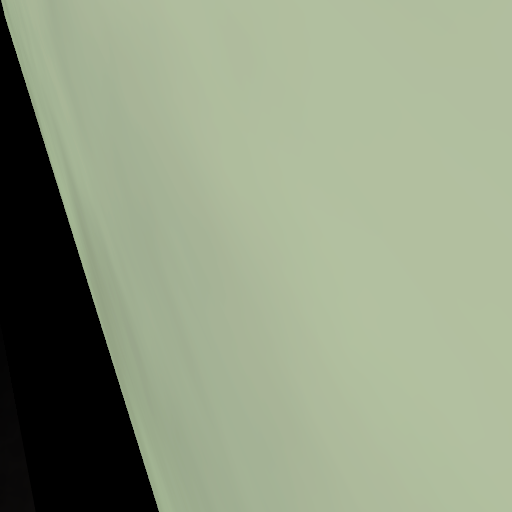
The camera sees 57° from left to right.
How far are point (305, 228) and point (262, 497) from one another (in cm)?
24.4

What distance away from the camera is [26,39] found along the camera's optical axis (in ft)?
4.65

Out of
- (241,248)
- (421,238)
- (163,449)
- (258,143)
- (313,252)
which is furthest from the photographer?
(163,449)

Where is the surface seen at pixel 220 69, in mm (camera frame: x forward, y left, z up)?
(238, 18, 93)

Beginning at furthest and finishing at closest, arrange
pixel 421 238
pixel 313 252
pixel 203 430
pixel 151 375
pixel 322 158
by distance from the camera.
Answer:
pixel 151 375 > pixel 203 430 > pixel 313 252 > pixel 322 158 > pixel 421 238

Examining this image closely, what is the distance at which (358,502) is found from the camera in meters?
0.22

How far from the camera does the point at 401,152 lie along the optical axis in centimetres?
13.9

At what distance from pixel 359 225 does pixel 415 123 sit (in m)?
0.04

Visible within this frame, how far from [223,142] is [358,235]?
0.12 metres

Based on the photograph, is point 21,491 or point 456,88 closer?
point 456,88

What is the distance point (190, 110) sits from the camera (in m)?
0.29

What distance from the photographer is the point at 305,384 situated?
0.777 feet

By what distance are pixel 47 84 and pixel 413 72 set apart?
1.21 metres

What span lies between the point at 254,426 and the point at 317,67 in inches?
9.67

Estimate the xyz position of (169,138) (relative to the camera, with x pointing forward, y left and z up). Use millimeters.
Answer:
(345, 63, 85)

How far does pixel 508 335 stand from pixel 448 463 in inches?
2.25

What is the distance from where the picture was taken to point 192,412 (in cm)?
51.1

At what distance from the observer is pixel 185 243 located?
1.227 feet

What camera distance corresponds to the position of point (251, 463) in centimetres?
35.6

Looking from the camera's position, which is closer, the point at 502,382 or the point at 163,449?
the point at 502,382

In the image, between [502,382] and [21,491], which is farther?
[21,491]

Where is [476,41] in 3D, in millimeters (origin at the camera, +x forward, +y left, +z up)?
(109, -51, 49)

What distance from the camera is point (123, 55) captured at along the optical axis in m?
0.41
